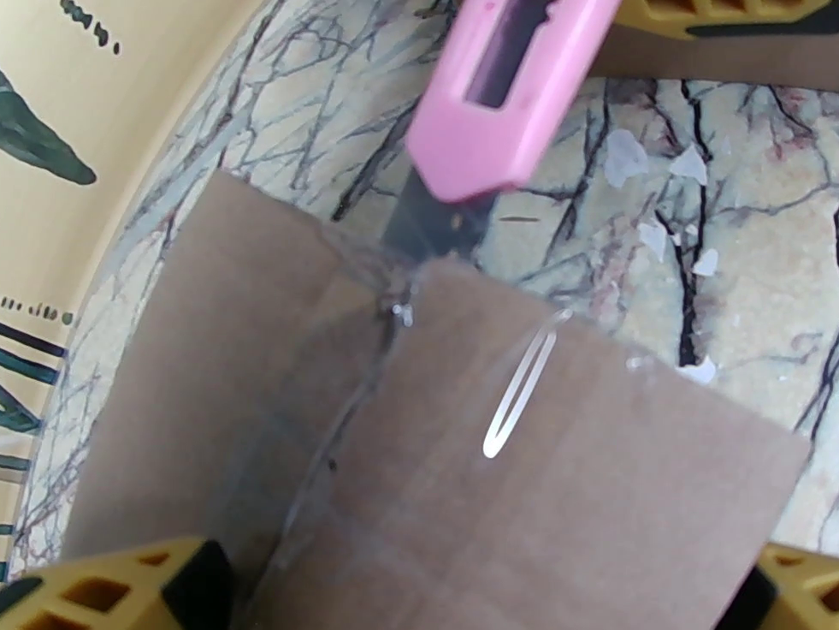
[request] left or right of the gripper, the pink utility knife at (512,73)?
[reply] Pretty sure it's right.
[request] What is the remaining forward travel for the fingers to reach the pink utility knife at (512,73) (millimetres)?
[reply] 40 millimetres forward.
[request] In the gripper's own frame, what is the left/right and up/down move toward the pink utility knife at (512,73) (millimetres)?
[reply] Go 14 millimetres right and 74 millimetres up.
